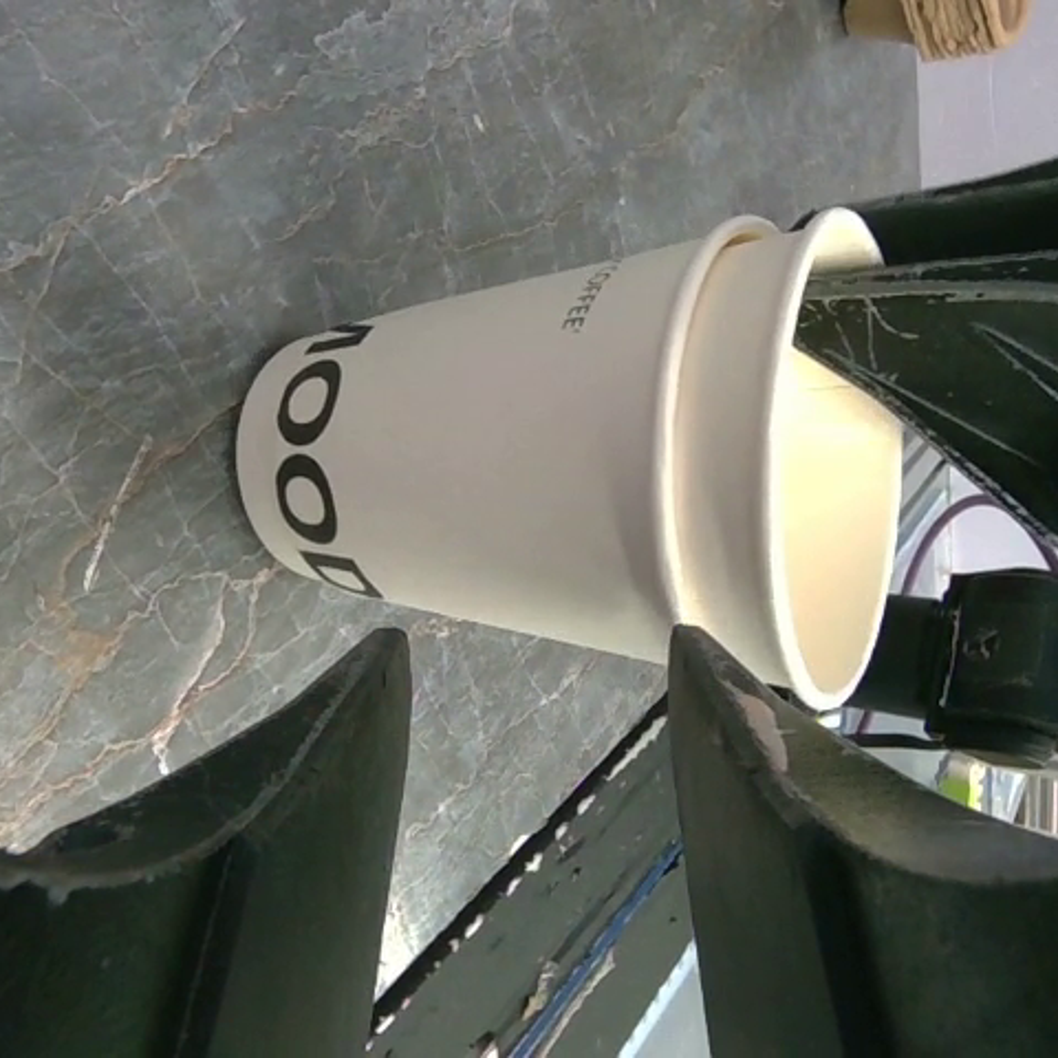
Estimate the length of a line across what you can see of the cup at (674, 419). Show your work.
True span ≈ 12.8 cm
Opposite edges: (321, 334), (897, 474)
Span in pixels = √((897 - 321)² + (474 - 334)²) = 593 px
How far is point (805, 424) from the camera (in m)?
0.195
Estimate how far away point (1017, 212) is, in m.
0.180
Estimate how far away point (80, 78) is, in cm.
18.2
